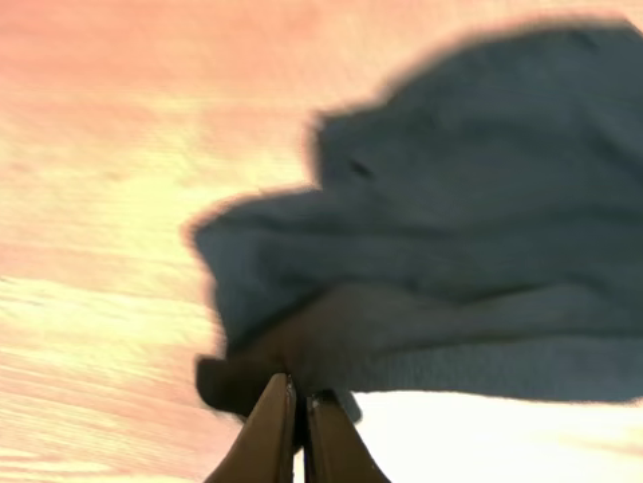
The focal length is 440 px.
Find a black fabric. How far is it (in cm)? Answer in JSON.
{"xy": [498, 256], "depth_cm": 40.6}
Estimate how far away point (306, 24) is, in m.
0.464
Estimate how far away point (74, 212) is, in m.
0.452
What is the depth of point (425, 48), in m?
0.450
